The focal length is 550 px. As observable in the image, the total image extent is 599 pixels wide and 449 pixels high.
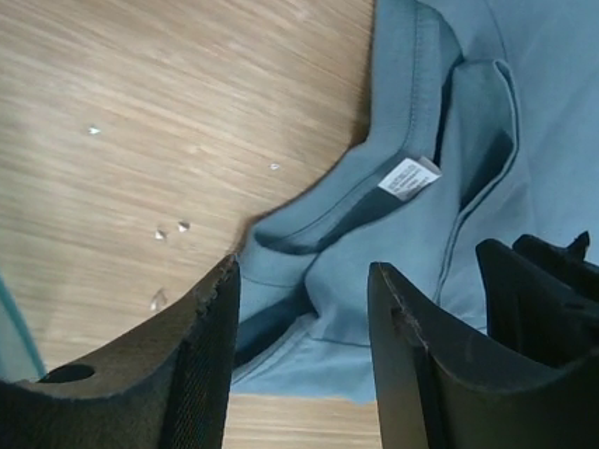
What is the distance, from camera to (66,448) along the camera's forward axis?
4.9cm

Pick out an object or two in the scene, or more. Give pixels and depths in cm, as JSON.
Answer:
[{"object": "collar", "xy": [305, 277], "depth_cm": 29.5}]

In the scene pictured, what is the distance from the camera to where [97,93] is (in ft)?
0.708

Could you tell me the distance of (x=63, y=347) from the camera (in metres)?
0.283

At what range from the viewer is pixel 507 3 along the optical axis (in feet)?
0.816

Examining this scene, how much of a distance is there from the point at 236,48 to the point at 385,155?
0.277 ft

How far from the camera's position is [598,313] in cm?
21.5

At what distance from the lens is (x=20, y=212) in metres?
0.234

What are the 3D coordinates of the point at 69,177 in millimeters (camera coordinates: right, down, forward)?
(-96, -20, 232)

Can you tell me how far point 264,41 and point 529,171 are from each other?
185 millimetres

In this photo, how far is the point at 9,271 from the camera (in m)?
0.248

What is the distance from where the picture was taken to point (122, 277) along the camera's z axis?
0.888 feet

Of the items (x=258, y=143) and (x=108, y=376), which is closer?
(x=108, y=376)

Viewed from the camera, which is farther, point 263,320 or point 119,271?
point 263,320

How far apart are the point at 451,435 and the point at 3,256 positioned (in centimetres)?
23.1

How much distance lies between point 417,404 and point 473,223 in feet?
0.829

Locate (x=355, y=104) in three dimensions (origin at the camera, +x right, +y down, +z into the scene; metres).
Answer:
(0.027, -0.057, 0.257)

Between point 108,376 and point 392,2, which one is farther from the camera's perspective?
point 392,2
